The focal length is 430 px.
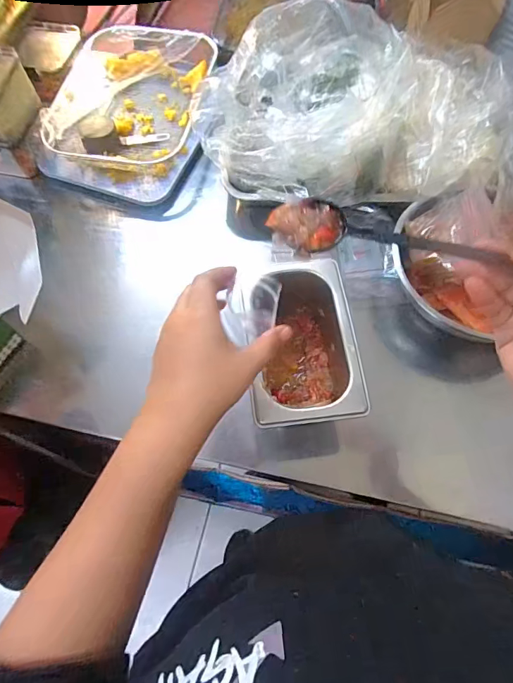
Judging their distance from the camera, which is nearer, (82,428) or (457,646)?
(457,646)

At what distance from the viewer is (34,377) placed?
0.576 metres

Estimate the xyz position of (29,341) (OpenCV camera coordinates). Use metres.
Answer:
(-0.287, 0.000, 0.544)

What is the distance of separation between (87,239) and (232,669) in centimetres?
61.8

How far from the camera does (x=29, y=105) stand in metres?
0.593

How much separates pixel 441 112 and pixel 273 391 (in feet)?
1.233

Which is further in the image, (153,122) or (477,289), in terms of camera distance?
(153,122)

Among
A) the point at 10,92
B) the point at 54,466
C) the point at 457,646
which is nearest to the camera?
the point at 457,646

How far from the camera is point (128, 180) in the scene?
2.043 feet

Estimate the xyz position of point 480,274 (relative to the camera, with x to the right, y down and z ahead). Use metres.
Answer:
(0.145, -0.043, 0.277)

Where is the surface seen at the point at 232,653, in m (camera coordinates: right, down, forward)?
(-0.012, 0.159, 0.218)

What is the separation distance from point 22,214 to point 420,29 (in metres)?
0.618

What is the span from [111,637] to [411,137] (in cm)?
58.9

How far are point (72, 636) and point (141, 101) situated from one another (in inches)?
27.89

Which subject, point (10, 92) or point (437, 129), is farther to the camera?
point (10, 92)

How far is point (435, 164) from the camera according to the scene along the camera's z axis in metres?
0.509

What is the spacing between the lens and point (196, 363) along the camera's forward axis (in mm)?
292

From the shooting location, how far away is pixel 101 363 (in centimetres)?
70.8

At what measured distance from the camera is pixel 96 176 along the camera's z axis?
622 millimetres

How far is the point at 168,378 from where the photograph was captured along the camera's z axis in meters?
0.290

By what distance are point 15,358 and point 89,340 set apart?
162 mm

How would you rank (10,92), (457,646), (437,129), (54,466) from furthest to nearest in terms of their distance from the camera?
1. (54,466)
2. (10,92)
3. (437,129)
4. (457,646)

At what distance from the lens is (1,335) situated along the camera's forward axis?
0.496 meters
